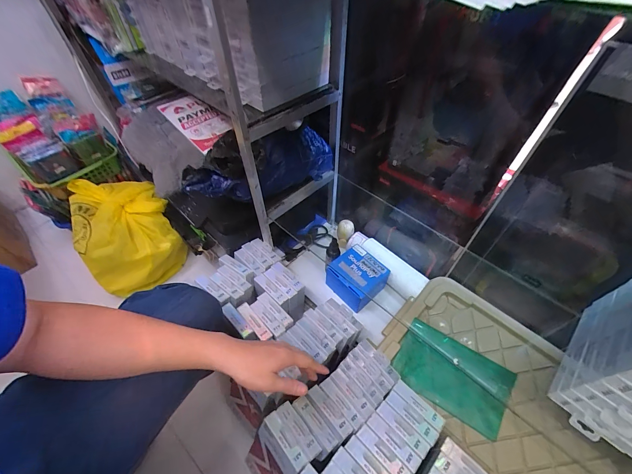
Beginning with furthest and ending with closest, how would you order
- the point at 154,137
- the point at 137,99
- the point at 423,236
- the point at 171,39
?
the point at 137,99
the point at 154,137
the point at 423,236
the point at 171,39

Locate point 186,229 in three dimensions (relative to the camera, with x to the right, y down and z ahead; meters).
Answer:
(-0.411, -0.023, 0.888)

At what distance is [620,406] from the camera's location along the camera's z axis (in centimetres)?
35.2

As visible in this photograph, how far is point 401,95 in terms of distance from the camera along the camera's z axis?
2.224ft

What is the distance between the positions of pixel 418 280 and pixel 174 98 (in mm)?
1018

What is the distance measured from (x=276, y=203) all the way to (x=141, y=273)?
49.8 centimetres

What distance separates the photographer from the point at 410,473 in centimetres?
46.4

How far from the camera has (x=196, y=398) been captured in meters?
0.679

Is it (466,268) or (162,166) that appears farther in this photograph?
(162,166)

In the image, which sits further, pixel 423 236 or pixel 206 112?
pixel 206 112

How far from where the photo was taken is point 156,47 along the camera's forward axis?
0.698m

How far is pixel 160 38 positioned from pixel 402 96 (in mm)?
585

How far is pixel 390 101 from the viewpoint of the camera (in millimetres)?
678

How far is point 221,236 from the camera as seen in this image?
77.2 centimetres

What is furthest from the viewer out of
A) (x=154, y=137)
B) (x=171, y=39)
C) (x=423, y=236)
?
(x=154, y=137)

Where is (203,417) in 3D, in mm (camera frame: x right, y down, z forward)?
(-270, 431, 668)

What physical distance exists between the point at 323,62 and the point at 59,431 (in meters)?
0.735

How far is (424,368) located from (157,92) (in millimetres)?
1216

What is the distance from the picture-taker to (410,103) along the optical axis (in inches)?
28.28

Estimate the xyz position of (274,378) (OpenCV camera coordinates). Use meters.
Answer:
(-0.061, 0.207, 0.409)

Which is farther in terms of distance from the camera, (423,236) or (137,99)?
(137,99)

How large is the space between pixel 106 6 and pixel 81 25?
0.247m

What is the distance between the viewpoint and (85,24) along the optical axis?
0.804 m
